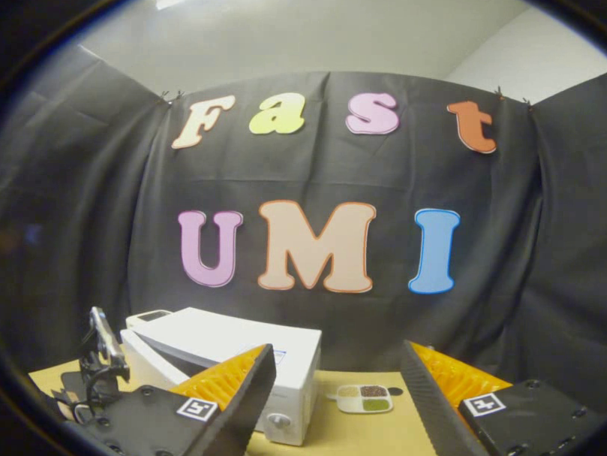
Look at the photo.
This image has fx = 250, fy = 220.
camera range to point x=517, y=239 ... 57.0 centimetres.
point x=505, y=379 depth estimate ... 47.7 centimetres.
point x=517, y=239–point x=277, y=205 distance ... 84.4 centimetres.
Euclidean point x=436, y=165–point x=152, y=271 ... 116.5 centimetres.
